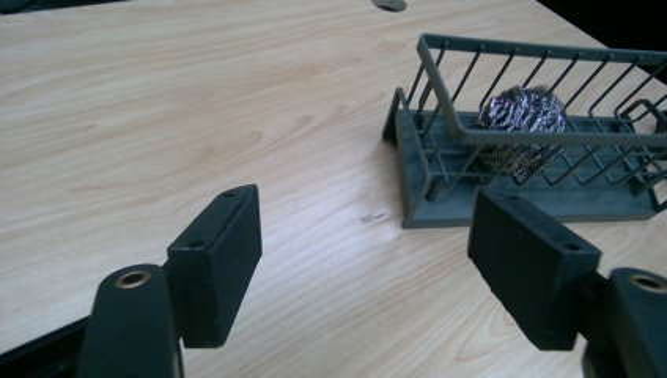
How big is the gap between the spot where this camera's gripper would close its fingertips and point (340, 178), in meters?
0.17

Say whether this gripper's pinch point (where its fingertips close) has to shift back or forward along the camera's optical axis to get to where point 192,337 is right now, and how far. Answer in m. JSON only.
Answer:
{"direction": "back", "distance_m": 0.040}

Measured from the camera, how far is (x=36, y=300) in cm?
19.6

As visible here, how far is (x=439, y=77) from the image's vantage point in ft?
0.67

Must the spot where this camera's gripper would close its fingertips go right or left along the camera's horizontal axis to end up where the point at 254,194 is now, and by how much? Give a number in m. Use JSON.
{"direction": "left", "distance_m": 0.032}

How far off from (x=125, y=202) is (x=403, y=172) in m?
0.20

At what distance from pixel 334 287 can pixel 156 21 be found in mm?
337

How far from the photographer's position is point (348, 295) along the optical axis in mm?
226

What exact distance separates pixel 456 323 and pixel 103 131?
0.30 metres

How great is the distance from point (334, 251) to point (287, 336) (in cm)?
6.4

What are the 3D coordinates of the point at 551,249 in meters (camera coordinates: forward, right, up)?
(0.070, 0.045, -0.012)

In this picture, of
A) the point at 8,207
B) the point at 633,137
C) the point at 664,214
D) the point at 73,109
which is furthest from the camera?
the point at 664,214

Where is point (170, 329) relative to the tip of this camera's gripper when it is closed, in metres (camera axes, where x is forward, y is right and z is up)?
(-0.060, -0.035, -0.015)

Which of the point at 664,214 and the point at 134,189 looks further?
the point at 664,214

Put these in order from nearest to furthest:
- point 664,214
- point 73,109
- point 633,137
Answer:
point 633,137
point 73,109
point 664,214

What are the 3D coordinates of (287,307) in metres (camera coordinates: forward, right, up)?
(0.216, -0.030, -0.075)

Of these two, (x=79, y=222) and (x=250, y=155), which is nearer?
(x=79, y=222)

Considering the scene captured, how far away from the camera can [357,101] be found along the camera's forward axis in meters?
0.34

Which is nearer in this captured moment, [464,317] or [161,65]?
[464,317]

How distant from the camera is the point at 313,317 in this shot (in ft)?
0.71

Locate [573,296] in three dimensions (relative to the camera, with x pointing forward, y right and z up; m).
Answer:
(0.069, 0.049, -0.022)

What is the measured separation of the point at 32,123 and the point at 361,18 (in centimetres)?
35.3

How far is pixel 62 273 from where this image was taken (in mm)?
206

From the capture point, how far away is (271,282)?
224 millimetres

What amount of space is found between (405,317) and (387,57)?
0.936 feet

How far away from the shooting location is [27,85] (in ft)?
0.94

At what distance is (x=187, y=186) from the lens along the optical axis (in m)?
0.25
